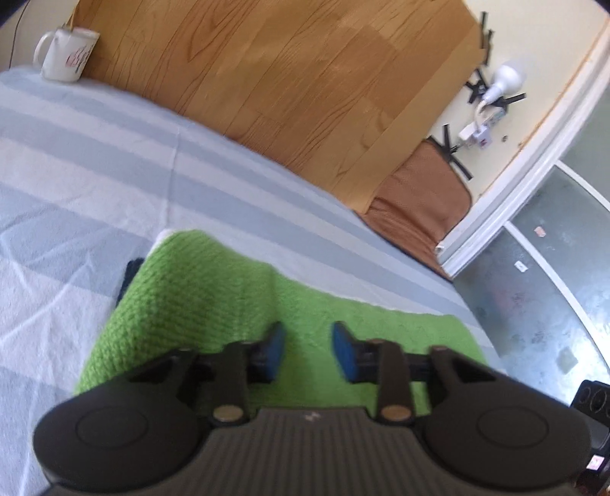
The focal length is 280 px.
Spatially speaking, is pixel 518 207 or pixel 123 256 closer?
pixel 123 256

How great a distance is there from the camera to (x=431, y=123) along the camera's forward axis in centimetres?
53.6

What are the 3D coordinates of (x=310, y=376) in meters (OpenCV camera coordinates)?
(0.000, 0.058, 0.137)

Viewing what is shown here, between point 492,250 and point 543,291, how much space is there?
0.21 meters

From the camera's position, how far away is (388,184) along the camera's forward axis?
630 mm

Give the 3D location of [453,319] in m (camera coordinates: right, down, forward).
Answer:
(0.174, 0.070, 0.312)

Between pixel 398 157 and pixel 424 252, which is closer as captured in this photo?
pixel 398 157

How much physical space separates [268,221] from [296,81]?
0.30 m

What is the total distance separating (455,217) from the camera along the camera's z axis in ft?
2.58

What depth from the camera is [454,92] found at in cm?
49.6

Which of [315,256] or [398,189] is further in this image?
[398,189]

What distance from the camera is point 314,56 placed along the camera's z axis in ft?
1.32

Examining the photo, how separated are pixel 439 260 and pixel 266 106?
69.8 centimetres

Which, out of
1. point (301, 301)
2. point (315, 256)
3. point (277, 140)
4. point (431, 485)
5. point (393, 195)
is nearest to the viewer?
point (431, 485)

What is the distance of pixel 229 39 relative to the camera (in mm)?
342

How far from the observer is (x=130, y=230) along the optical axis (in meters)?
0.18

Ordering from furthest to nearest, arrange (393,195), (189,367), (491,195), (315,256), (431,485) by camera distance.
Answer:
(491,195)
(393,195)
(315,256)
(189,367)
(431,485)

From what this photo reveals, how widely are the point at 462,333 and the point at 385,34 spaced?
1.695ft

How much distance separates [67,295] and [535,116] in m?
1.08

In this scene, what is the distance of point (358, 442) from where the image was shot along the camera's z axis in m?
0.05

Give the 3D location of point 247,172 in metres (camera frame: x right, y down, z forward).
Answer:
(-0.093, -0.131, 0.393)

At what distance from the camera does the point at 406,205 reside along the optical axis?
2.243ft

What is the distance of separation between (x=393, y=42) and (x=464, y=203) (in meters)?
0.53
